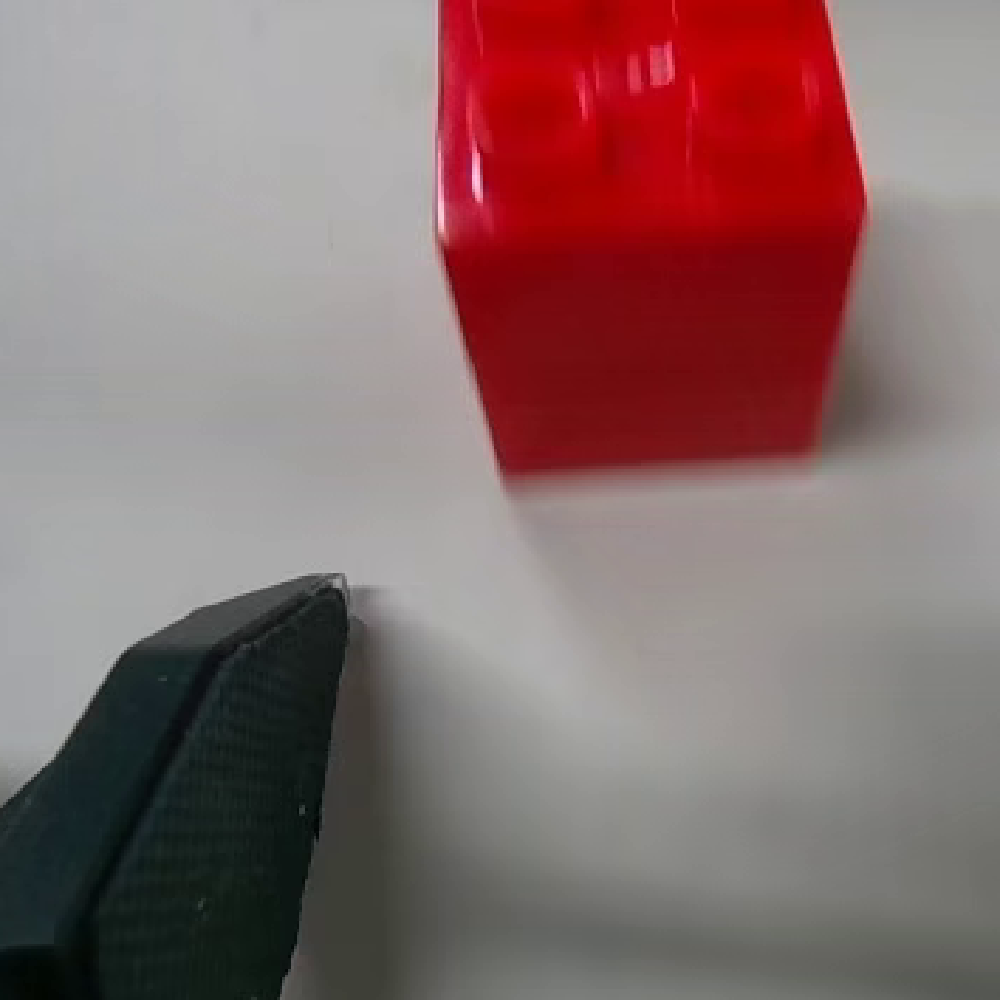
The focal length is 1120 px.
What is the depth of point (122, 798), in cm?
6.3
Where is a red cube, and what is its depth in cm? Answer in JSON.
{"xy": [651, 196], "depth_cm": 8.1}
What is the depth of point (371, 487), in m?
0.107
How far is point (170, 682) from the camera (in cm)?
7.1
